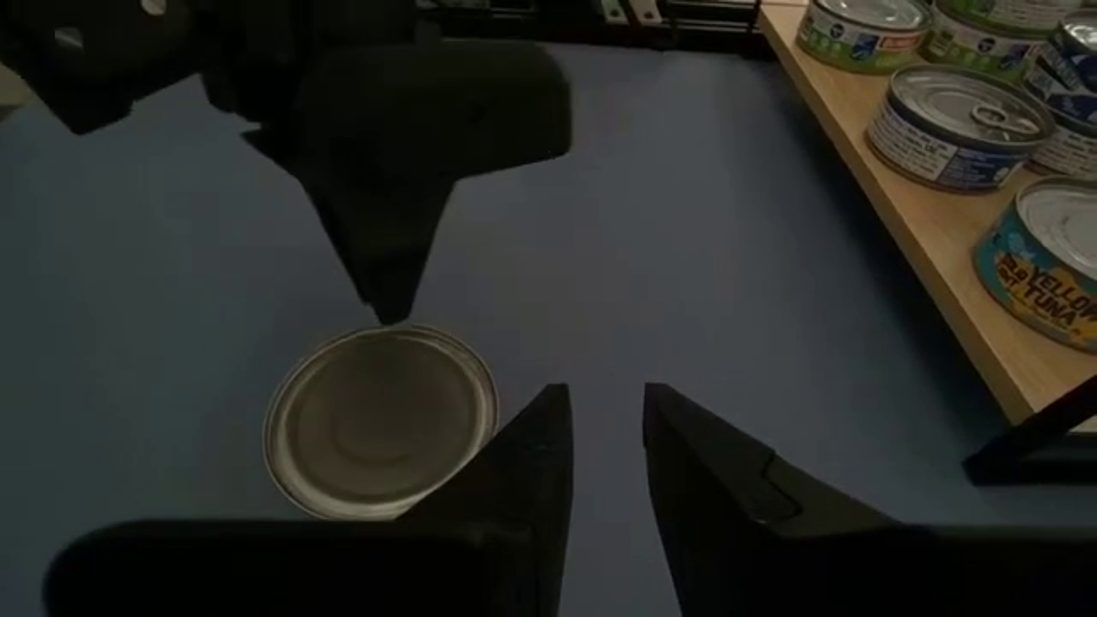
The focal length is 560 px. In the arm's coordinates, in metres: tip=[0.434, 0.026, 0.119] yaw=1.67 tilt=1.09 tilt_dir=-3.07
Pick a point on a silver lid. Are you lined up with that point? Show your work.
Silver lid: pixel (383, 417)
Going straight down, the gripper lands at: (564, 594)
Error right in the image ≈ -0.073 m
Error up in the image ≈ 0.057 m
Image right, in the arm's axes = (cos(yaw), sin(yaw)) = (cos(1.67), sin(1.67)) = (-0.099, 0.995)
Image up, in the arm's axes = (-sin(yaw), cos(yaw)) = (-0.995, -0.099)
Move = error right × image right + error up × image up = -0.073 × (-0.099, 0.995) + 0.057 × (-0.995, -0.099) = (-0.049, -0.078) m
New position = tip + move = (0.434, 0.026) + (-0.049, -0.078) = (0.385, -0.052) m
Length of the move = √((-0.049)² + (-0.078)²) = 0.092 m
Lined up (within 0.02 m)? 0.092 ≥ 0.02, so no
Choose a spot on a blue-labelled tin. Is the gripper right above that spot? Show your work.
Blue-labelled tin: pixel (1037, 247)
Going straight down, the gripper lands at: (564, 594)
Error right in the image ≈ 0.197 m
Error up in the image ≈ 0.118 m
Image right, in the arm's axes = (cos(yaw), sin(yaw)) = (cos(1.67), sin(1.67)) = (-0.099, 0.995)
Image up, in the arm's axes = (-sin(yaw), cos(yaw)) = (-0.995, -0.099)
Move = error right × image right + error up × image up = 0.197 × (-0.099, 0.995) + 0.118 × (-0.995, -0.099) = (-0.137, 0.184) m
New position = tip + move = (0.434, 0.026) + (-0.137, 0.184) = (0.297, 0.210) m
Length of the move = √((-0.137)² + 0.184²) = 0.229 m
Lined up (within 0.02 m)? 0.229 ≥ 0.02, so no
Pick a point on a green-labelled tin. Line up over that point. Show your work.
Green-labelled tin: pixel (859, 35)
Going straight down, the gripper lands at: (564, 594)
Error right in the image ≈ 0.203 m
Error up in the image ≈ 0.339 m
Image right, in the arm's axes = (cos(yaw), sin(yaw)) = (cos(1.67), sin(1.67)) = (-0.099, 0.995)
Image up, in the arm's axes = (-sin(yaw), cos(yaw)) = (-0.995, -0.099)
Move = error right × image right + error up × image up = 0.203 × (-0.099, 0.995) + 0.339 × (-0.995, -0.099) = (-0.357, 0.168) m
New position = tip + move = (0.434, 0.026) + (-0.357, 0.168) = (0.077, 0.194) m
Length of the move = √((-0.357)² + 0.168²) = 0.395 m
Lined up to begin with (within 0.02 m)? 0.395 ≥ 0.02, so no
